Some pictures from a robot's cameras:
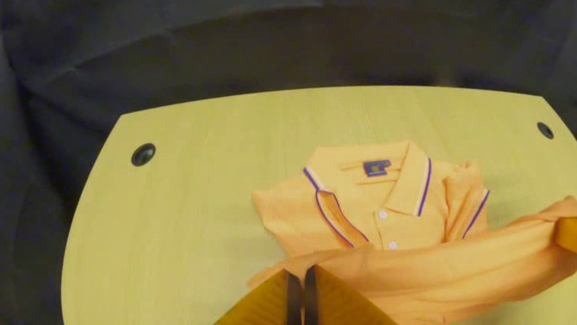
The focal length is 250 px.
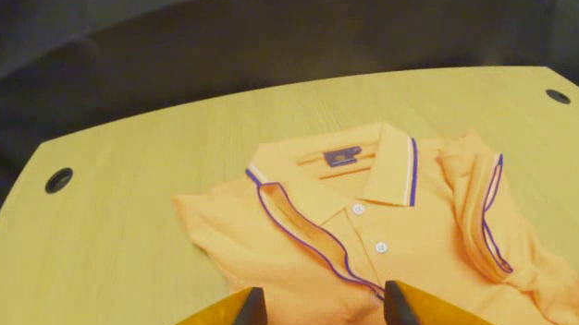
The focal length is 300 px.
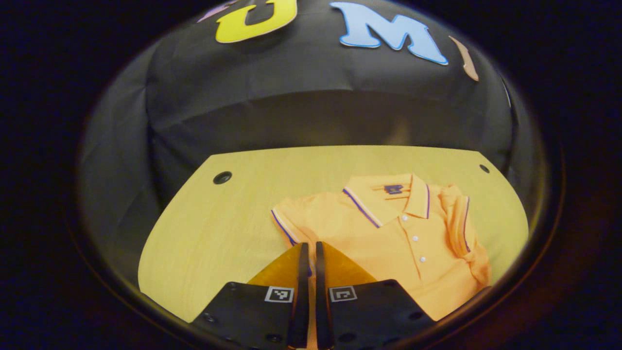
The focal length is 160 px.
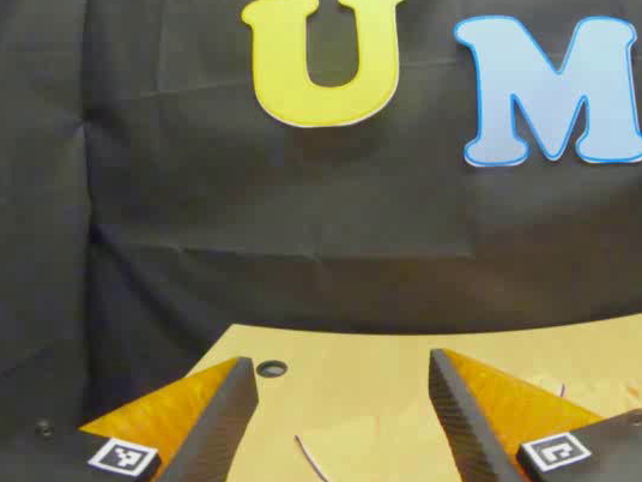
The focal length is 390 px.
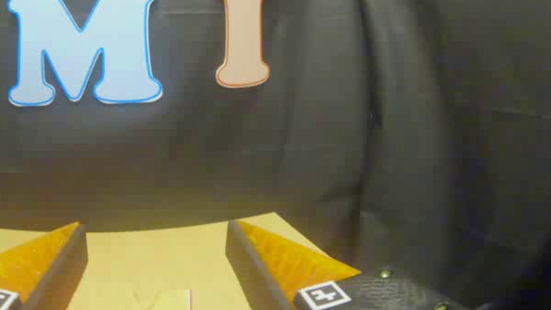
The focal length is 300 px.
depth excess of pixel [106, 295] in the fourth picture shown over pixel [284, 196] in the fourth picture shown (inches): 6.2
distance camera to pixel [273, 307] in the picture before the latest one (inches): 33.3
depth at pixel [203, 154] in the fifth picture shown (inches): 27.7
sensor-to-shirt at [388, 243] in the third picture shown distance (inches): 7.2
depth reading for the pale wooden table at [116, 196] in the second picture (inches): 12.2
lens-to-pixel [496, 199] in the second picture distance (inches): 7.1
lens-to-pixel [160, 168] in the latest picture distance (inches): 25.8
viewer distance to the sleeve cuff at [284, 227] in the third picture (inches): 7.5
